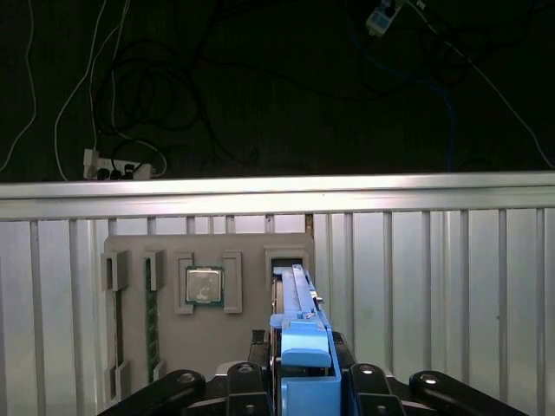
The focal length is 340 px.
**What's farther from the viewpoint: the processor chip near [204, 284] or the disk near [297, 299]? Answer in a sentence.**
From the camera's viewpoint, the farther of the processor chip near [204, 284] and the disk near [297, 299] is the processor chip.

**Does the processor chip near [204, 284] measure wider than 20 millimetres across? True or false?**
true

